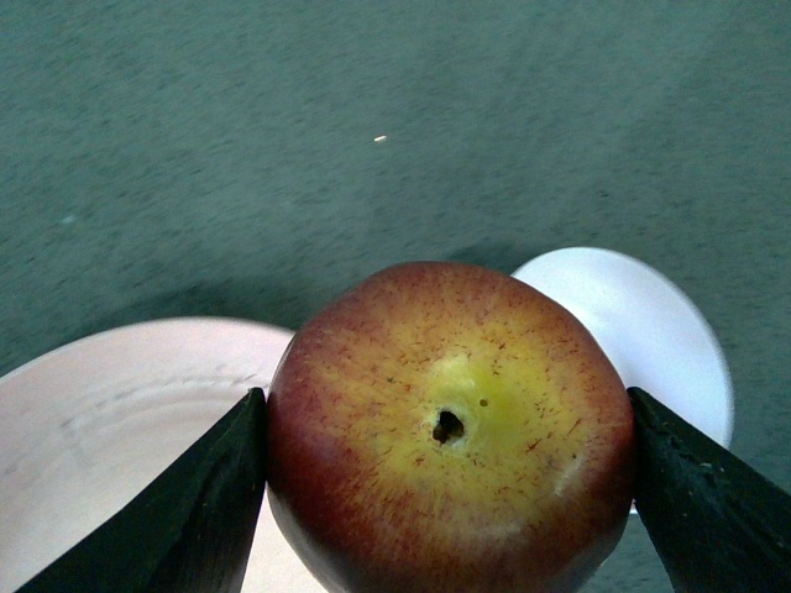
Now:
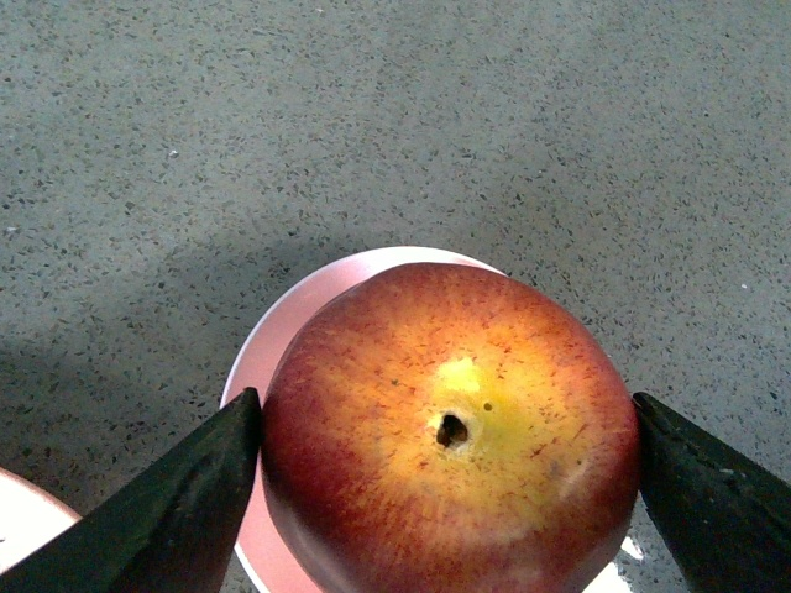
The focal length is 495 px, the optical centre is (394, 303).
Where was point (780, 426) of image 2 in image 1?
out of view
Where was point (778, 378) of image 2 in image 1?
out of view
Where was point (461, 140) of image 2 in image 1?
[605, 198]
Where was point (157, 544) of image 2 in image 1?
on the gripper
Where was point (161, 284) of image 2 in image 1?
hidden
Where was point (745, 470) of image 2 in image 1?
on the gripper
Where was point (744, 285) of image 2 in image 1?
out of view
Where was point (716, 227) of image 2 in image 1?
out of view
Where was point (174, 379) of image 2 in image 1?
hidden
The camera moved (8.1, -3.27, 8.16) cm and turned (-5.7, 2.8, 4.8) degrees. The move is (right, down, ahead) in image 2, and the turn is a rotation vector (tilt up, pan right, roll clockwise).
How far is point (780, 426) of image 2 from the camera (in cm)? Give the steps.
Match in image 1: out of view, so can't triangulate
Depth: about 21.7 cm
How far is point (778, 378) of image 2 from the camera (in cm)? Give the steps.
Match in image 1: out of view, so can't triangulate
Depth: about 22.5 cm
